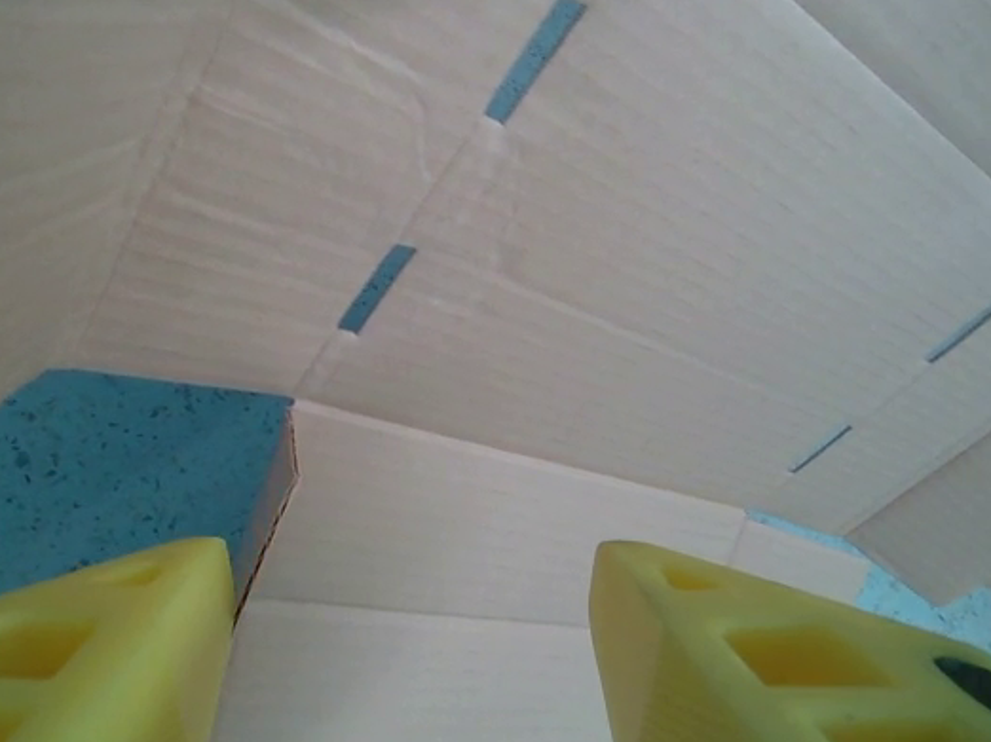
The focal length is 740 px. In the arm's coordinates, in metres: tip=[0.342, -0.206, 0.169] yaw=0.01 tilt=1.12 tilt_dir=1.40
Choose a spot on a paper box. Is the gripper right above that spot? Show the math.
Paper box: at (669, 154)
Going straight down, the gripper lands at: (305, 658)
Error right in the image ~ 0.036 m
Error up in the image ~ 0.065 m
Image right, in the arm's axes = (cos(yaw), sin(yaw)) = (cos(0.01), sin(0.01)) = (1.000, 0.010)
Image up, in the arm's axes = (-sin(yaw), cos(yaw)) = (-0.010, 1.000)
Move = error right * image right + error up * image up = 0.036 * (1.000, 0.010) + 0.065 * (-0.010, 1.000) = (0.035, 0.065) m
Goal = tip + move = (0.342, -0.206) + (0.035, 0.065) = (0.377, -0.141) m
Distance to move = sqrt(0.035**2 + 0.065**2) = 0.074 m
Lined up (within 0.02 m)? 0.074 >= 0.02, so no
